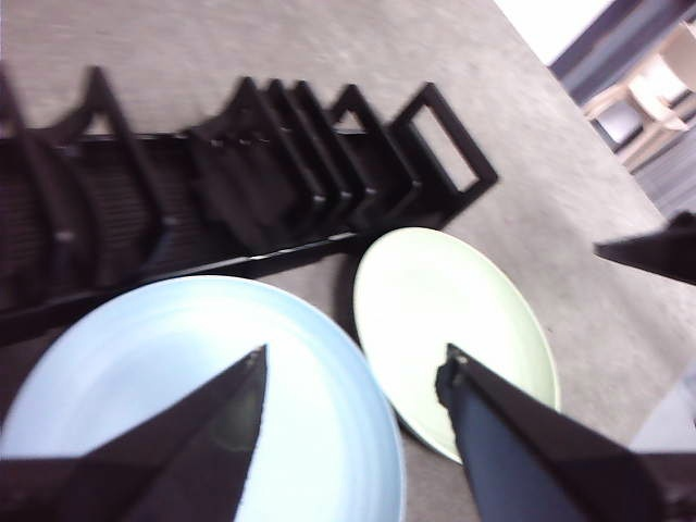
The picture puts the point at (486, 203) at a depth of 57.4 cm.
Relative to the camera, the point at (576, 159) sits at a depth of 81.1 cm.
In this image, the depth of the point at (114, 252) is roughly 27.1 cm.
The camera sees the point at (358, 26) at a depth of 63.8 cm.
